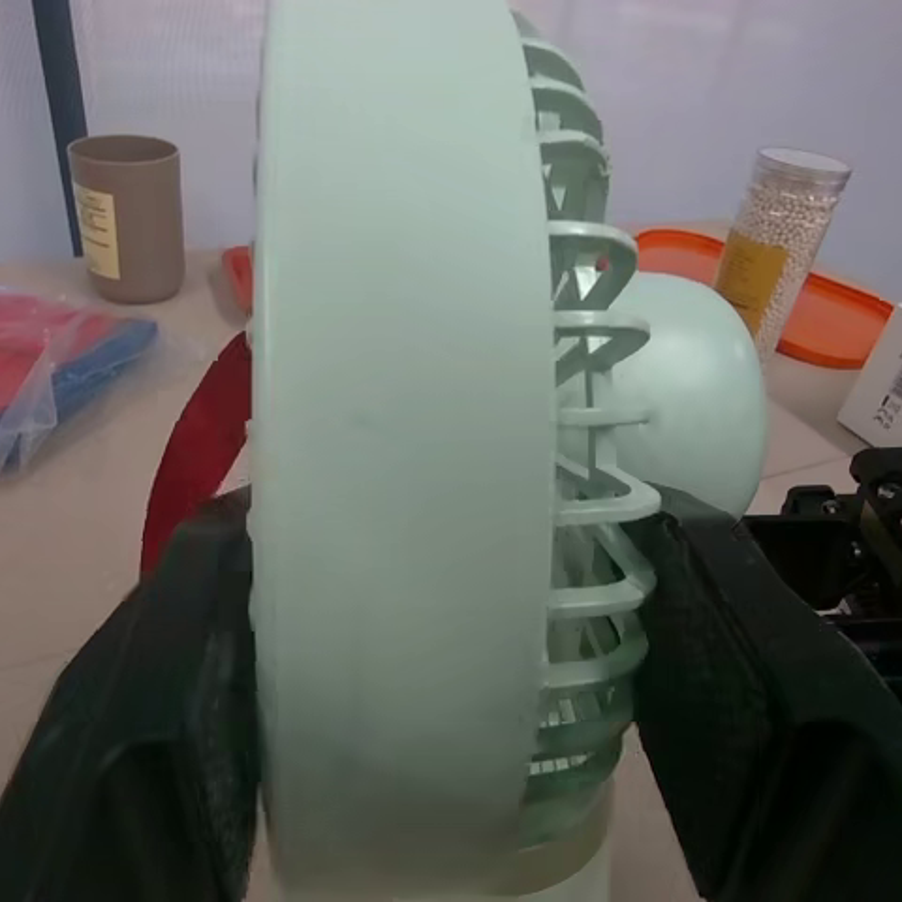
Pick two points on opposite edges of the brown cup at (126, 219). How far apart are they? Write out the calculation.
Physical span ≈ 7.2 cm
Endpoints: (80, 222), (181, 216)
Span in pixels = √((181 − 80)² + (222 − 216)²) = 101 px
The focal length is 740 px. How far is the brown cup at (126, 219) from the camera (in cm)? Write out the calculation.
Distance from the camera = focal length × physical span ÷ span in pixels = 740 × 7.2 ÷ 101 = 52.8 cm
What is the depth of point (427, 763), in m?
0.065
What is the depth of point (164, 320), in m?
0.564
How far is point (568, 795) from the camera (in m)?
0.073
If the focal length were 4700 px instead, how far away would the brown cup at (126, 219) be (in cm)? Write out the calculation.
Distance from the camera = focal length × physical span ÷ span in pixels = 4700 × 7.2 ÷ 101 = 335.0 cm
